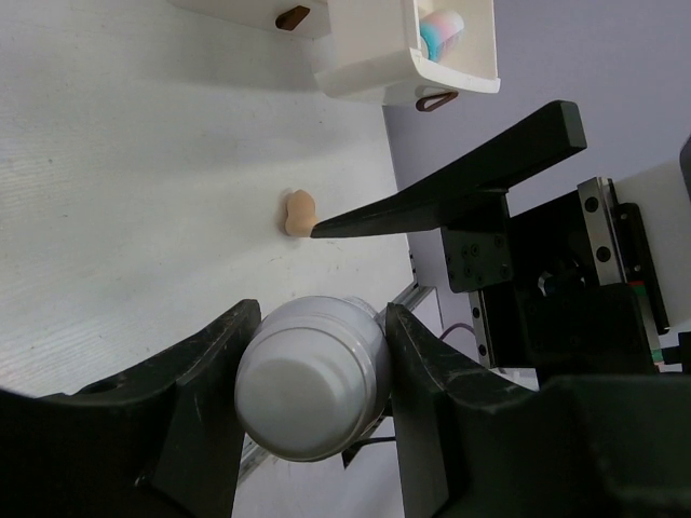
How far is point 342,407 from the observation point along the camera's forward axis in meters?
0.098

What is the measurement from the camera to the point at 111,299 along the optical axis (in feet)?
1.068

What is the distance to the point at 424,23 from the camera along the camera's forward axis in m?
0.371

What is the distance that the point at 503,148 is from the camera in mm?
173

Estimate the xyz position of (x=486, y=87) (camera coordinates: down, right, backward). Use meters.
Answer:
(-0.180, 0.153, -0.432)

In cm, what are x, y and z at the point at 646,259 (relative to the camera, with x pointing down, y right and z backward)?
(-0.1, 11.5, -15.6)

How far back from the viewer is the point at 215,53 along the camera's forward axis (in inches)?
16.57

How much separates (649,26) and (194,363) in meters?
0.740

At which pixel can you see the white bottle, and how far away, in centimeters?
[313, 395], 9.8 centimeters

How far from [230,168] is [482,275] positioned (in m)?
0.302

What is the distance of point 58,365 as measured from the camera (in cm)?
29.3

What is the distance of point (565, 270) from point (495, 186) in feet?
0.160

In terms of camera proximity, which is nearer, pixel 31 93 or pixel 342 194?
pixel 31 93

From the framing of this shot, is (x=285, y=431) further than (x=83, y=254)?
No

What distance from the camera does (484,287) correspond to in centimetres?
21.8

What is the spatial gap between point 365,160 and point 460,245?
1.522 ft

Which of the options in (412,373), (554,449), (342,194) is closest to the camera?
(554,449)

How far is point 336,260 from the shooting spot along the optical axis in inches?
23.05
